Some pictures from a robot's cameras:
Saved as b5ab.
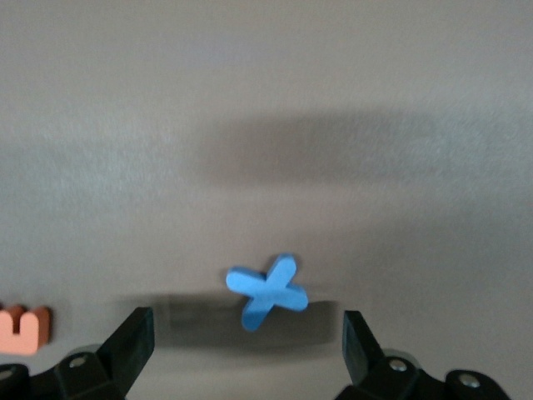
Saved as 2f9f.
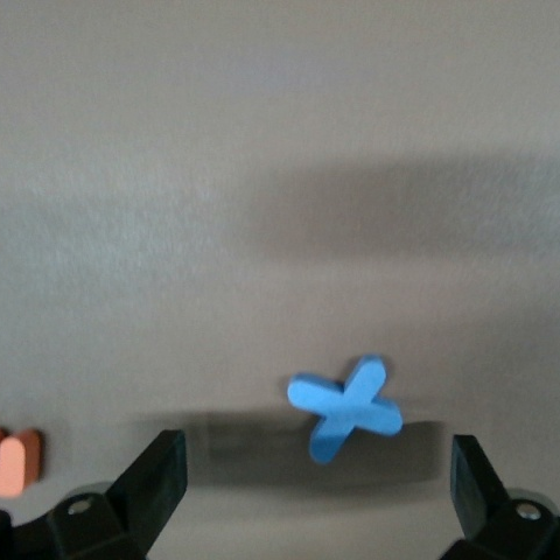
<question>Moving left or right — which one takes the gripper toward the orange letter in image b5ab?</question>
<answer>left</answer>
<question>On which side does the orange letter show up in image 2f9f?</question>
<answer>left</answer>
